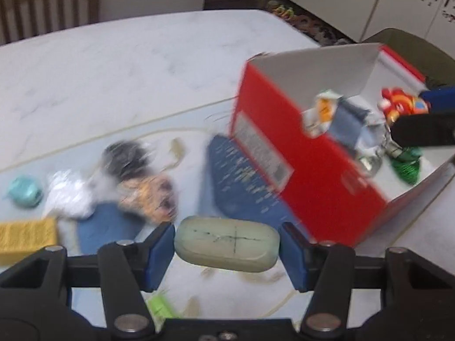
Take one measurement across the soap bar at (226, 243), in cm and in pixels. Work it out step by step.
Actual span ≈ 2.5 cm
Opposite edges: (223, 269), (230, 218)
Apparent span = √((230 - 223)² + (269 - 218)²) = 51 px
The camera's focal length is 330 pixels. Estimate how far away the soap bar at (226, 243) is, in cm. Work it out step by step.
Distance from the camera = focal length × actual span / apparent span = 330 × 2.5 / 51 = 16.2 cm
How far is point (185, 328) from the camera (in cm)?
5.8
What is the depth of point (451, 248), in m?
0.35
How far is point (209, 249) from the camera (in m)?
0.15
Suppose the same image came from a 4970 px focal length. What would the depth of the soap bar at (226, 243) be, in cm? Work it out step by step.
Distance from the camera = focal length × actual span / apparent span = 4970 × 2.5 / 51 = 243.6 cm
